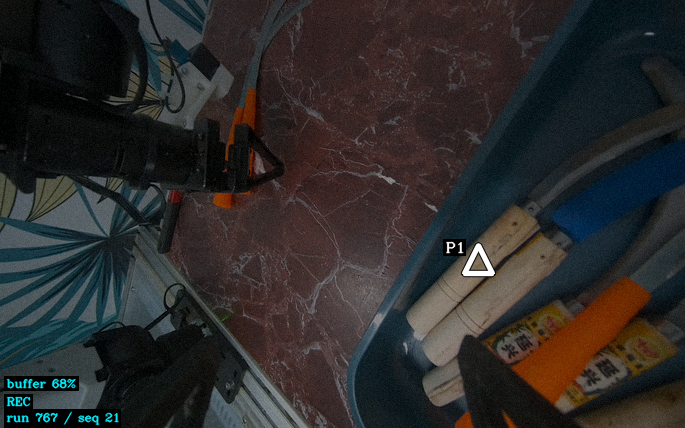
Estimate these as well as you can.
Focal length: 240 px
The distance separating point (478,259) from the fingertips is 14.8 cm.
